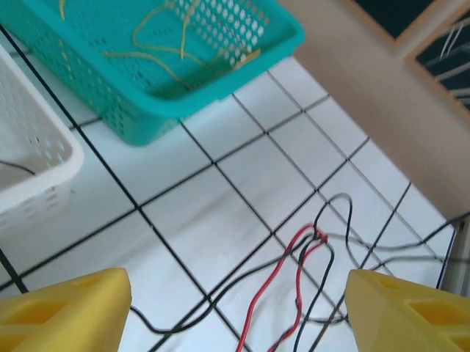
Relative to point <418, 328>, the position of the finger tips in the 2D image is higher.
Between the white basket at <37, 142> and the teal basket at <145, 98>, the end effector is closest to the teal basket.
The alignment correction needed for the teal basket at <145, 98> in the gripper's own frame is 2.4 inches to the left and 1.3 inches up.
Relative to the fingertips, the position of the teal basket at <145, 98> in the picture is higher.
